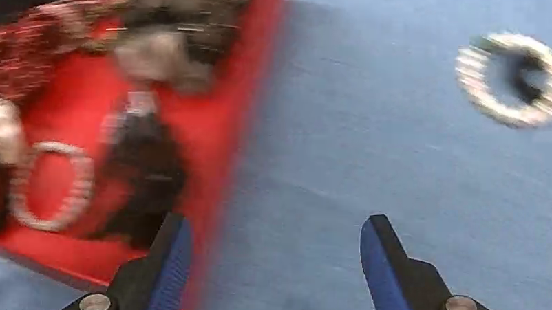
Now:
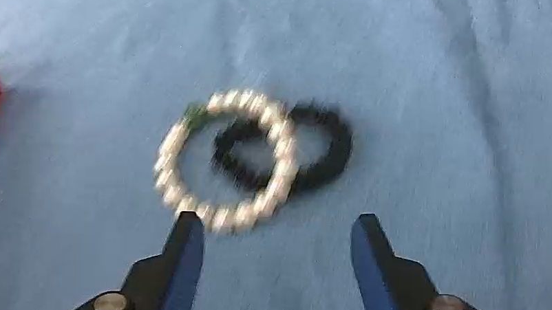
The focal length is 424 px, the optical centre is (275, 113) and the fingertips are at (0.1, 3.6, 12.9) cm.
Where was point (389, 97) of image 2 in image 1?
out of view
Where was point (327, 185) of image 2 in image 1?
out of view
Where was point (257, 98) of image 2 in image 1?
[534, 43]
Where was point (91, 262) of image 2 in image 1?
[414, 138]
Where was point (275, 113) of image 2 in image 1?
[551, 55]
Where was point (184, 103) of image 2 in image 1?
[467, 37]
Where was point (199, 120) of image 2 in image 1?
[490, 49]
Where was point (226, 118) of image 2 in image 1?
[512, 51]
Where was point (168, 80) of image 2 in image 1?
[450, 20]
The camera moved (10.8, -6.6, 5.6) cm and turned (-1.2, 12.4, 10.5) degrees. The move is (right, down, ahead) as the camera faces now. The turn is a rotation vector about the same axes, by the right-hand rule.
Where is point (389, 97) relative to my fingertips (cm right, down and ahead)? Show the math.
In image 1: out of view, so can't triangulate
Depth ≈ 20.6 cm
Right of the camera ≈ 5.7 cm
Down from the camera ≈ -0.8 cm
From the fingertips = (right, down, depth) - fingertips = (5.7, -0.8, 20.6) - (0.1, 3.6, 12.9) = (5.6, -4.4, 7.7) cm
Between the fingers? no
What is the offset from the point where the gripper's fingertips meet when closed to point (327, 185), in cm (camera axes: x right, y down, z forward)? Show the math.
In image 1: out of view, so can't triangulate
Depth ≈ 18.1 cm
Right of the camera = (x - centre x) × depth / focal length = (327 - 275) × 18.1 / 424 = 2.2 cm
Down from the camera = (y - centre y) × depth / focal length = (185 - 113) × 18.1 / 424 = 3.1 cm
From the fingertips = (right, down, depth) - fingertips = (2.2, 3.1, 18.1) - (0.1, 3.6, 12.9) = (2.1, -0.5, 5.2) cm
Between the fingers? no
